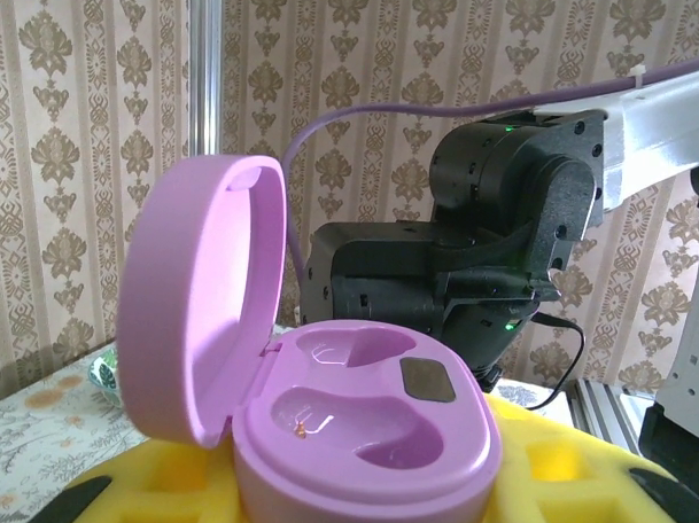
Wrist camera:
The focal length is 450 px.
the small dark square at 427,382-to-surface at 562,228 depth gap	0.14 m
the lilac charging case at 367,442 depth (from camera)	0.07 m
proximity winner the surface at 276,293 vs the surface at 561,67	The surface at 276,293
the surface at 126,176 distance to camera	0.71 m
